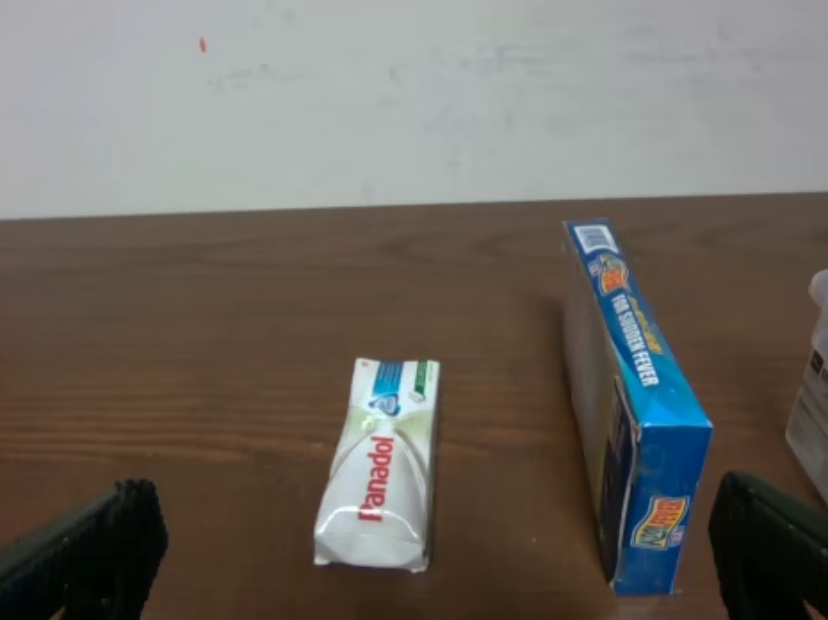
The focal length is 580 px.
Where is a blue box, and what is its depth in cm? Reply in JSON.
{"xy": [641, 417], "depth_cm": 19.8}
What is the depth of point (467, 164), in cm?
58.9
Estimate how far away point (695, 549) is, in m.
0.262
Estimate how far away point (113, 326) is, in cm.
44.1
